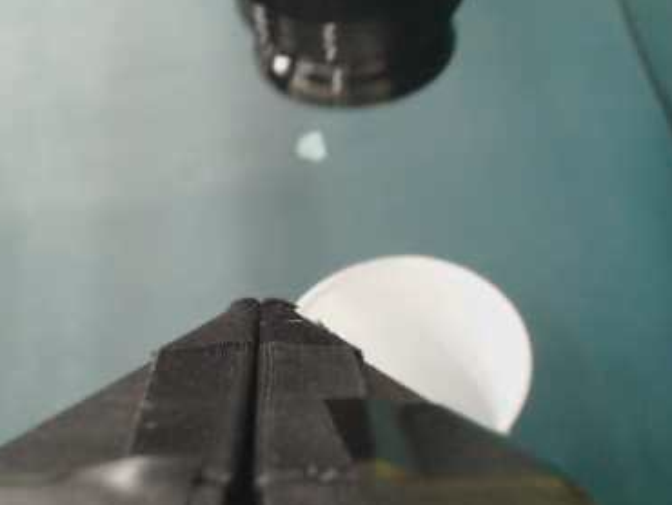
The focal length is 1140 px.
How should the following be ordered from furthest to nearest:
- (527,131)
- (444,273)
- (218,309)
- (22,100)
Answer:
(22,100), (527,131), (218,309), (444,273)

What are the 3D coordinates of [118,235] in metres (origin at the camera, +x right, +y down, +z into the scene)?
(-0.091, -0.007, 0.478)

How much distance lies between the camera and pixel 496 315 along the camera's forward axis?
341 mm

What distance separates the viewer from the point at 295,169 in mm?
492

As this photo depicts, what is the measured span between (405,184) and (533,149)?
0.056 m

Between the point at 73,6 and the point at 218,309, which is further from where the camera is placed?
the point at 73,6

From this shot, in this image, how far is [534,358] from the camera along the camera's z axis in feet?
1.351

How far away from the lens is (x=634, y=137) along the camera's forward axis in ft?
1.579

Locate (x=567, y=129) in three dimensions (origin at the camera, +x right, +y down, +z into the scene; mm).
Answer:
(98, -52, 489)

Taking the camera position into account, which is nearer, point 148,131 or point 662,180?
point 662,180

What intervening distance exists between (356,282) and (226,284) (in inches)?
4.19

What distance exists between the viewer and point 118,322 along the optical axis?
1.465 feet

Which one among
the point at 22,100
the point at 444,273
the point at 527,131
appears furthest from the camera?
the point at 22,100

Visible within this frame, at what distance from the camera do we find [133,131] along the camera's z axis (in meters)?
0.522

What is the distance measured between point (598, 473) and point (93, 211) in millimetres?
240

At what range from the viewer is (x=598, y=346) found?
0.412 meters

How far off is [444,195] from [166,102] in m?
0.144

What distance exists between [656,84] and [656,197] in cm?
6.8

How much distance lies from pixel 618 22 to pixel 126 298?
259 mm

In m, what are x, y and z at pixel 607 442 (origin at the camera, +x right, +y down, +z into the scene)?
(0.092, 0.065, 0.385)

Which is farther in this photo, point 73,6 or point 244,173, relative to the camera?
point 73,6

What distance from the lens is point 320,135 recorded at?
0.505m

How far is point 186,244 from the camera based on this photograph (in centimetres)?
47.0
